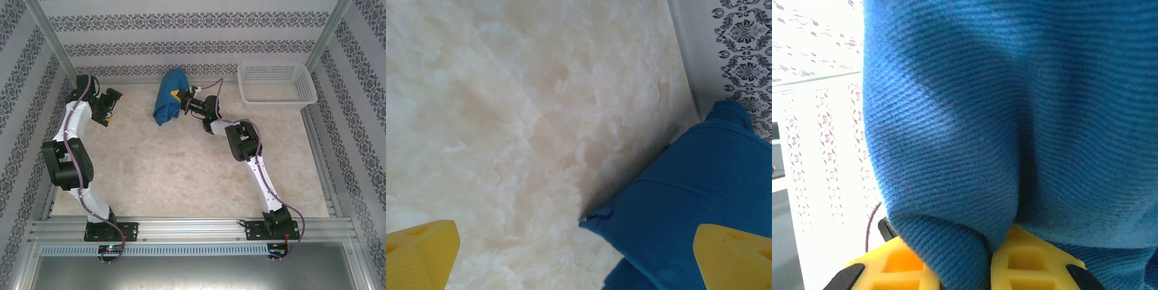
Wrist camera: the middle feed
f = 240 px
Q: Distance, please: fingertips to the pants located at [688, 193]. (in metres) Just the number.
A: 0.220
